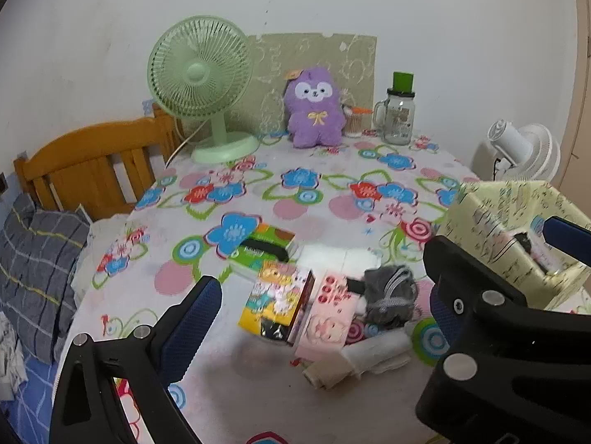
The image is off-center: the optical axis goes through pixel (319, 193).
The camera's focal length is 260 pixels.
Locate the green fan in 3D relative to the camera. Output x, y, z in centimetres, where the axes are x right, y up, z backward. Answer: (-22.2, 25.4, -36.9)
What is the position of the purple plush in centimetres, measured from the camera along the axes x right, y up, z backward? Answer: (-1.5, 20.0, -56.5)
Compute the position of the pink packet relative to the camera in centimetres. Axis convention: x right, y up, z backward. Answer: (0.3, -10.7, -21.2)
